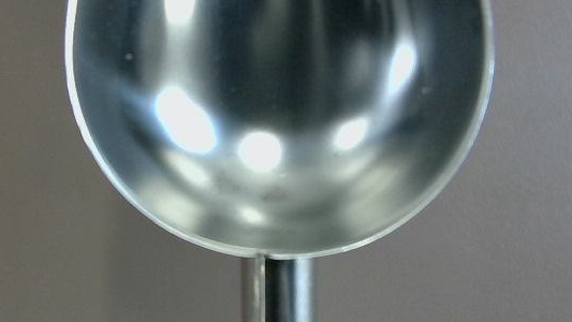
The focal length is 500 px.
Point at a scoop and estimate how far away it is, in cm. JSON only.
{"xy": [279, 69], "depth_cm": 13.3}
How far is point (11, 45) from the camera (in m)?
0.247
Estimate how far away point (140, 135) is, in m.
0.130
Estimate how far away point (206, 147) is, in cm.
13.3
